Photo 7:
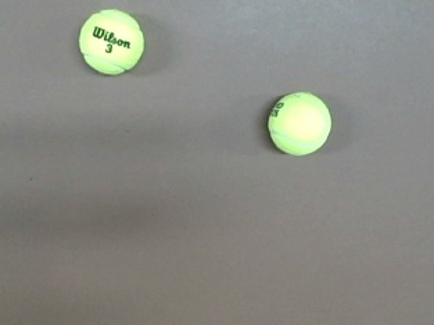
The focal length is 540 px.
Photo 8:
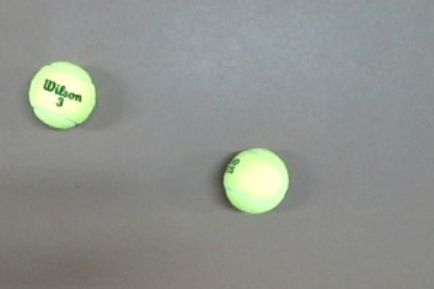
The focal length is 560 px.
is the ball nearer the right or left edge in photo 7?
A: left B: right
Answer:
A: left
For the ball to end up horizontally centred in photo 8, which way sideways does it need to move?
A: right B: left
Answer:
A: right
